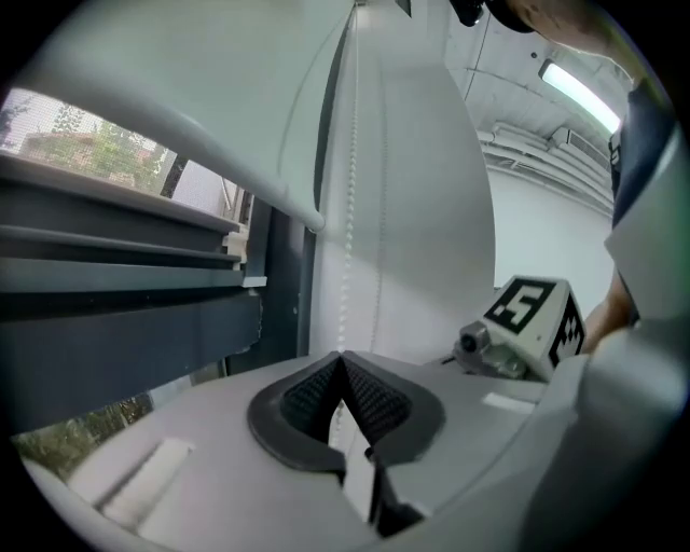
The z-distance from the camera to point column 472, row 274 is 170 mm.
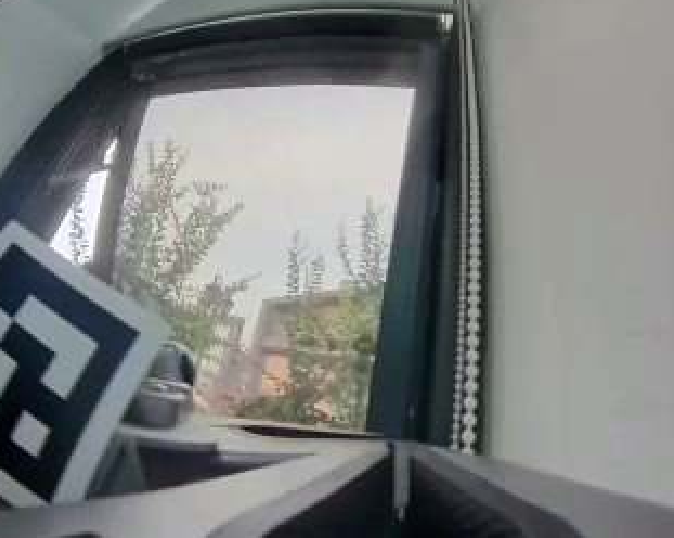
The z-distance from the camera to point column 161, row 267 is 600 mm.
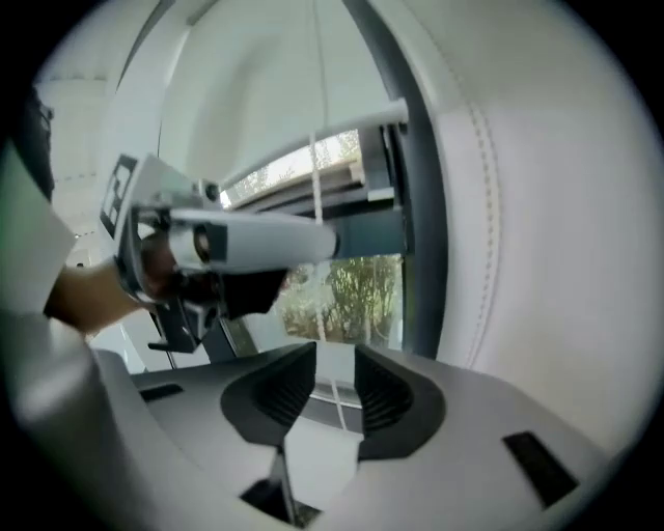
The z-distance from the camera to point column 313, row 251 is 89 mm.
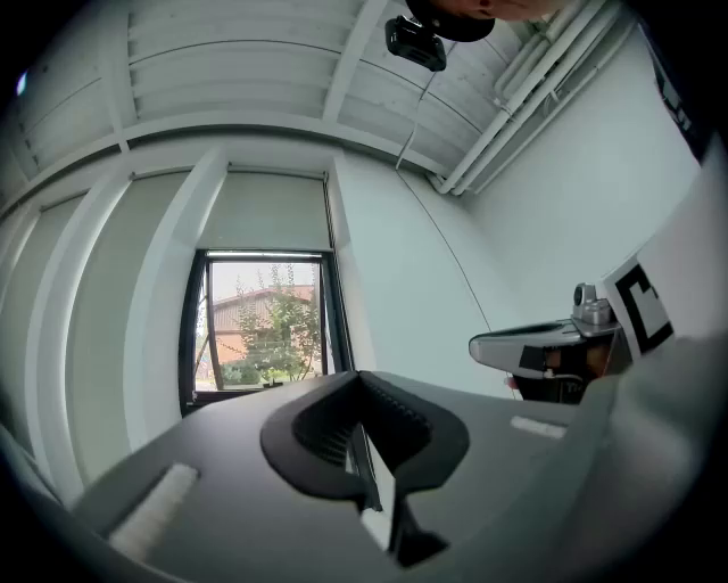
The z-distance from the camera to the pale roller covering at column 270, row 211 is 909 mm.
